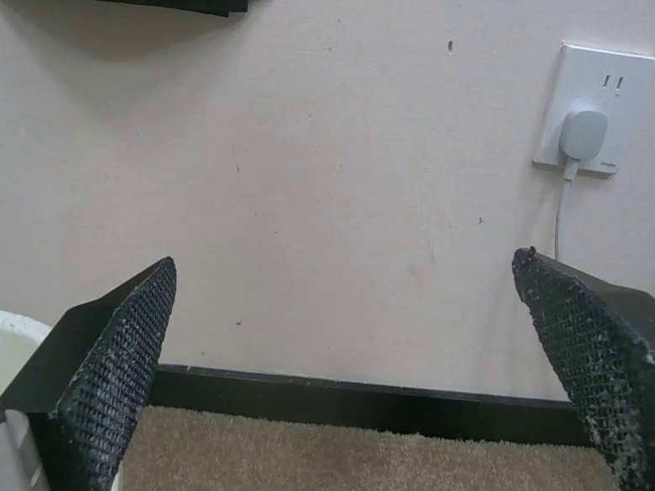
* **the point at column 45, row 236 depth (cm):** 47.4
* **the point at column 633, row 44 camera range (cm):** 39.9
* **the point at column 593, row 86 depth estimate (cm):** 40.9
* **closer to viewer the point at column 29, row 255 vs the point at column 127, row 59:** point at column 127, row 59
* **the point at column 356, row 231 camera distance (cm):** 47.2
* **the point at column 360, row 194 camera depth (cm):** 45.6
